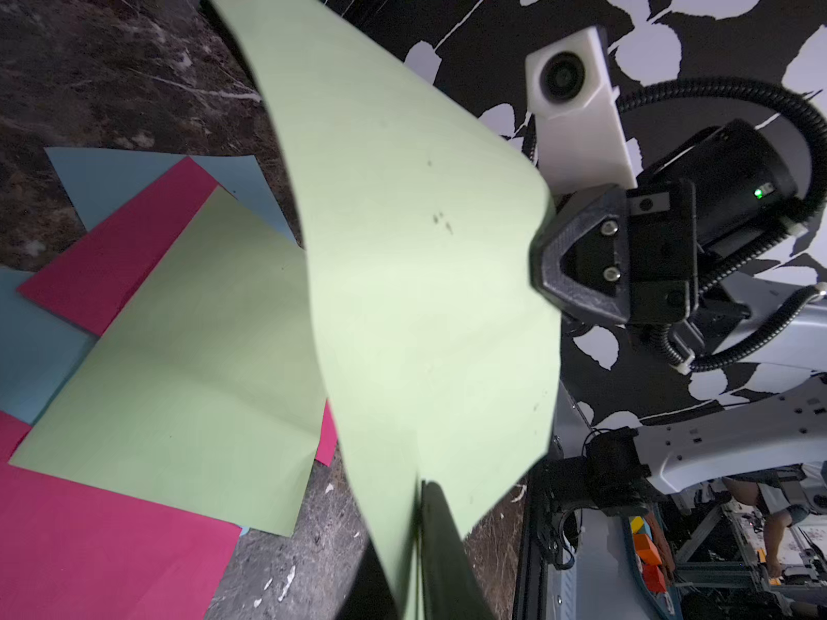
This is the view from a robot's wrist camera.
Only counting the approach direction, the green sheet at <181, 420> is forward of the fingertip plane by 9.2 centimetres.
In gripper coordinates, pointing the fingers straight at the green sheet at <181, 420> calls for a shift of 13.5 centimetres left and 6.5 centimetres down.
